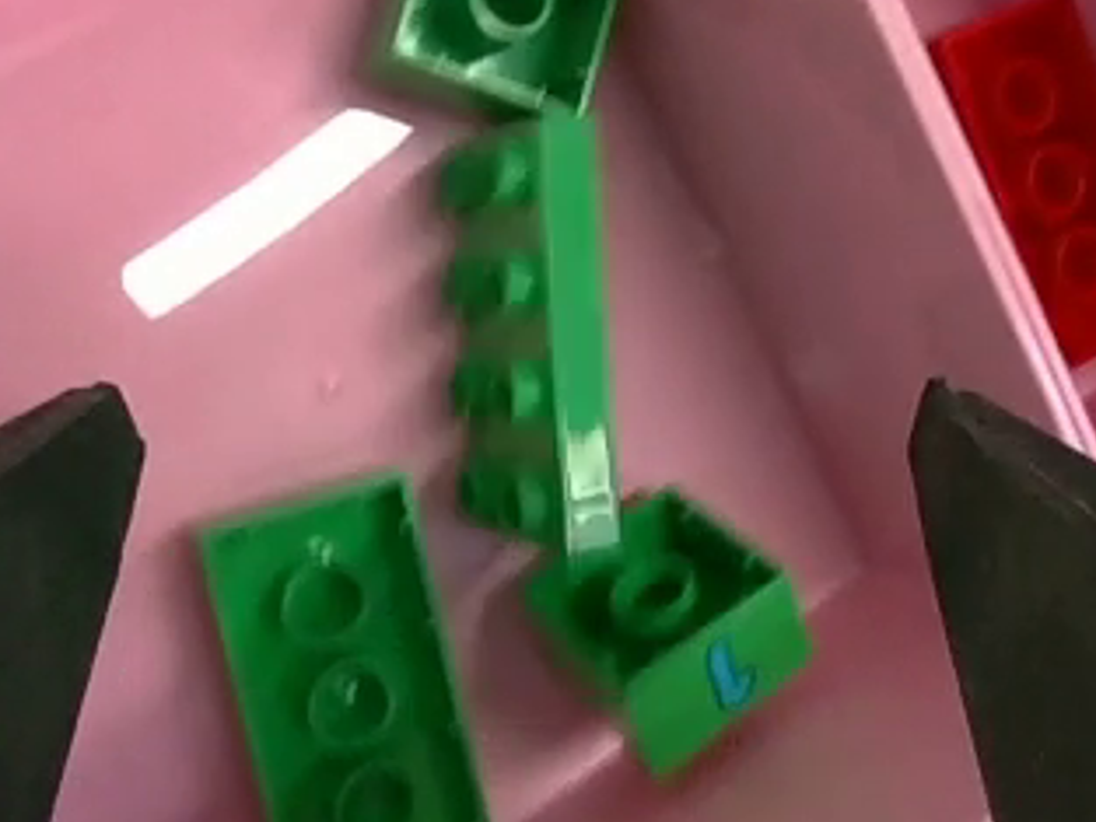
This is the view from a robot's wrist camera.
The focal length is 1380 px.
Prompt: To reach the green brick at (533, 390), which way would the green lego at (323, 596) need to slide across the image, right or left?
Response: right

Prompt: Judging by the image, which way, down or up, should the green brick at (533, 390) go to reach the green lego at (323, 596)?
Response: down

